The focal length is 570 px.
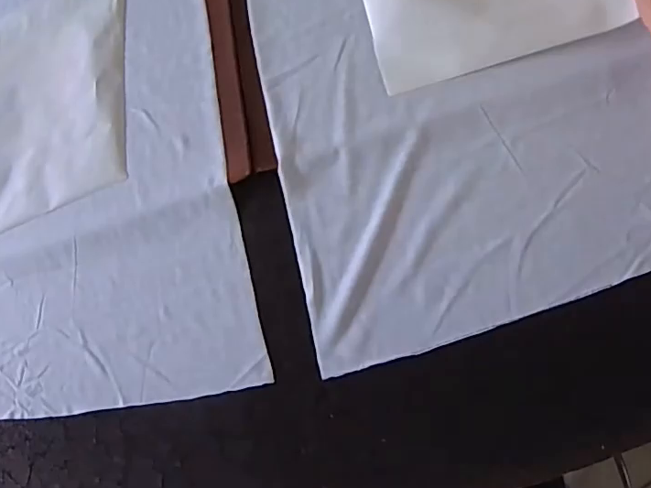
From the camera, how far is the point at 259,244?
0.530 meters

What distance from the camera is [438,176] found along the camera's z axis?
1.614 ft

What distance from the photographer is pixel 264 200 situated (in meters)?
0.534

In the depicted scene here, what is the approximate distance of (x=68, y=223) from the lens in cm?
59.4

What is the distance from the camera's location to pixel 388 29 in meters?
0.524

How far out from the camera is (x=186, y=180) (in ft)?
1.826

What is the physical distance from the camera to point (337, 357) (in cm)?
48.8

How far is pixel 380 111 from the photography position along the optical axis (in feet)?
1.694

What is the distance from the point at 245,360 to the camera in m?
0.513
